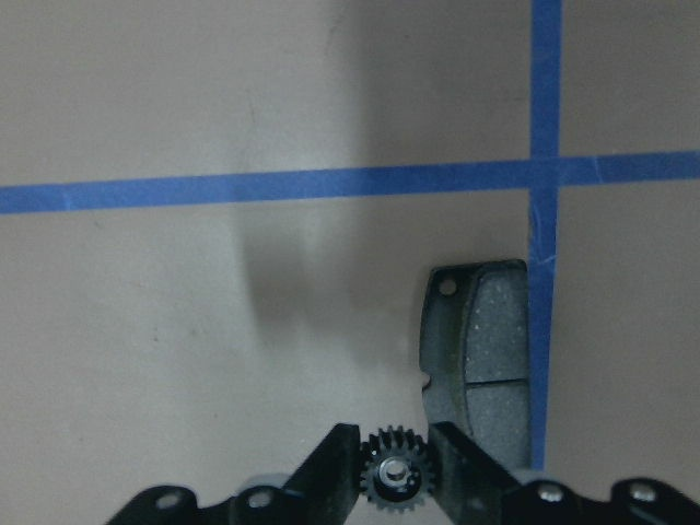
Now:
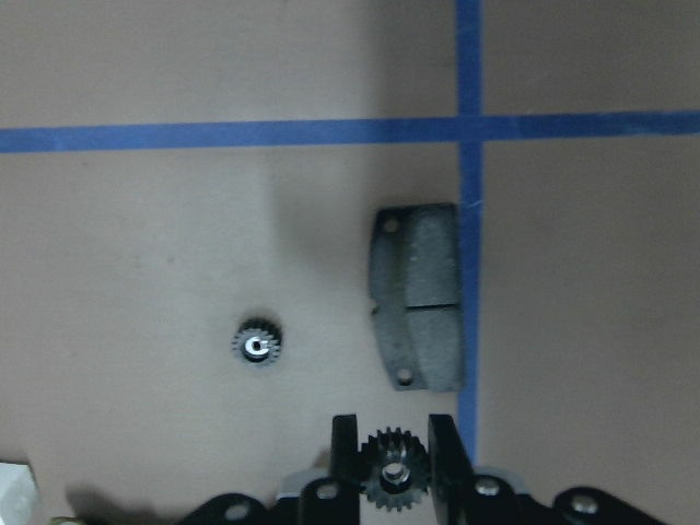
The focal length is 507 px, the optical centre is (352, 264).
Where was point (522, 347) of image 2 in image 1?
[601, 422]
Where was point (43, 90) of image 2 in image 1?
[49, 140]
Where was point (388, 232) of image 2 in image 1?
[445, 295]
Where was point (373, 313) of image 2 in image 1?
[424, 389]
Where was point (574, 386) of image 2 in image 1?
[662, 466]
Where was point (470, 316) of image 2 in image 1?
[541, 388]
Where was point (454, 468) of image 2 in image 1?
on the gripper
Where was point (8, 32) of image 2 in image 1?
[9, 75]
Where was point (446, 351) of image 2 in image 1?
[515, 431]
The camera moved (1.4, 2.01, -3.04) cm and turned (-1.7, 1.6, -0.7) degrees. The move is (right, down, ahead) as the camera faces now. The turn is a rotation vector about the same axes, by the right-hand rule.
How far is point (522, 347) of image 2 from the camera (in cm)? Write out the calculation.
Match in image 1: (601, 422)
Lens distortion: small
With the camera's turn undone = (601, 422) rotated by (1.7, -1.6, 0.7) degrees = (580, 407)
Shift in y = 407 - 347 = 60 px
Pixels from centre = 407 - 264 = 143 px
Depth = (focal length × move down - pixels from centre × move ahead) / shift = (507 × 2.01 - 143 × (-3.04)) / 60 = (1019.07 - (-434.72)) / 60 = 1453.79 / 60 = 24.2 cm
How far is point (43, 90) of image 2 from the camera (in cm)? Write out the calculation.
Match in image 1: (49, 140)
Lens distortion: small
With the camera's turn undone = (49, 140) rotated by (1.7, -1.6, 0.7) degrees = (29, 118)
Shift in y = 118 - 90 = 28 px
Pixels from centre = 118 - 264 = -146 px
Depth = (focal length × move down - pixels from centre × move ahead) / shift = (507 × 2.01 - (-146) × (-3.04)) / 28 = (1019.07 - 443.84) / 28 = 575.23 / 28 = 20.5 cm
